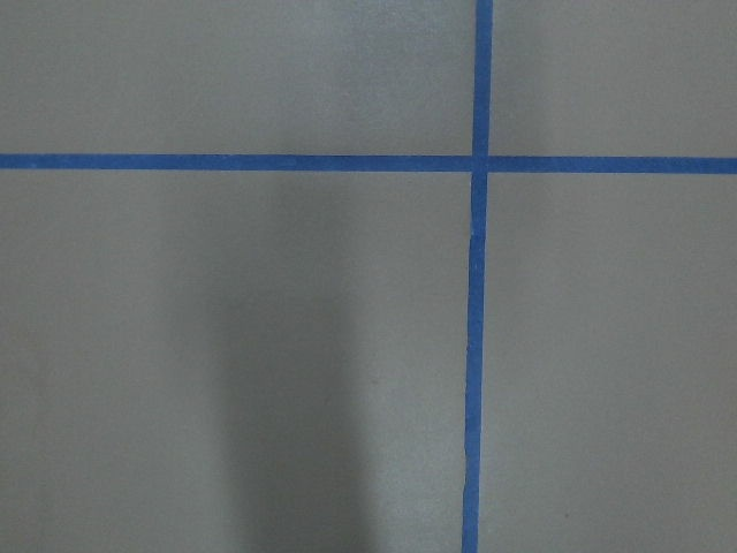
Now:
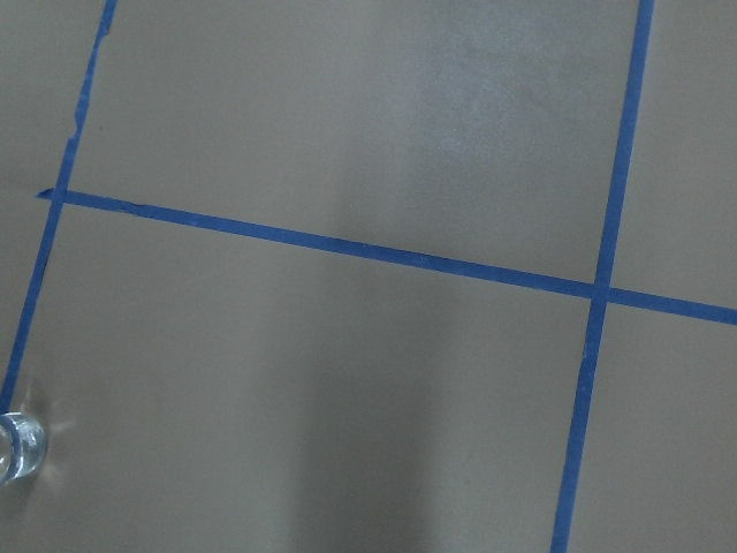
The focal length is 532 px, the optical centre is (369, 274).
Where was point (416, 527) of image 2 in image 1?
[332, 432]
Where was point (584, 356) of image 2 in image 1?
[472, 233]
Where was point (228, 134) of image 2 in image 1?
[56, 57]
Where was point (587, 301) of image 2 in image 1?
[468, 174]
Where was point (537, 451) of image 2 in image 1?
[439, 335]
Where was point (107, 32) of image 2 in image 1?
out of view
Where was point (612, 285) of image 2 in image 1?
[490, 153]
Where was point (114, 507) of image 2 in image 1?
[24, 474]
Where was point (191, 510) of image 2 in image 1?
[104, 462]
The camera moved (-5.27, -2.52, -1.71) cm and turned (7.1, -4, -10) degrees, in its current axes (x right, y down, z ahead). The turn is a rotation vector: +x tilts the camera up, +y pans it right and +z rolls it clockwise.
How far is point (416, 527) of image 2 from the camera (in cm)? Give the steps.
Match in image 1: (332, 432)
Lens distortion: small
Without the rotation = (332, 432) rotated by (-7.1, 4, 10) degrees = (334, 500)
Shift in x = 334 − 416 = -82 px
Pixels from centre = 334 − 369 = -35 px
Depth = (focal length × move right − pixels from centre × move ahead) ÷ shift = (532 × (-5.27) − (-35) × (-1.71)) ÷ (-82) = (-2803.64 − 59.85) ÷ (-82) = -2863.49 ÷ (-82) = 34.9 cm
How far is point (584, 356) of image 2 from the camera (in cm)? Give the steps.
Match in image 1: (472, 233)
Lens distortion: small
Without the rotation = (472, 233) rotated by (-7.1, 4, 10) degrees = (511, 321)
Shift in x = 511 − 584 = -73 px
Pixels from centre = 511 − 369 = 142 px
Depth = (focal length × move right − pixels from centre × move ahead) ÷ shift = (532 × (-5.27) − 142 × (-1.71)) ÷ (-73) = (-2803.64 − (-242.82)) ÷ (-73) = -2560.82 ÷ (-73) = 35.1 cm
